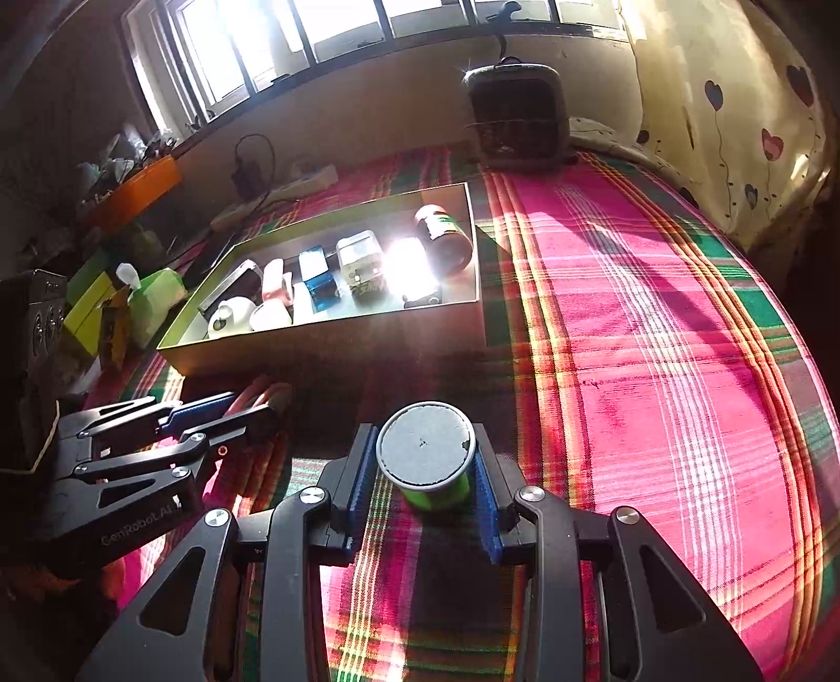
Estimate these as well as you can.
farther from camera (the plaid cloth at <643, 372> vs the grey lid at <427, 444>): the plaid cloth
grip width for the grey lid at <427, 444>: 3.2cm
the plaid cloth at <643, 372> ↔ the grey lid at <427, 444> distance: 11.0cm
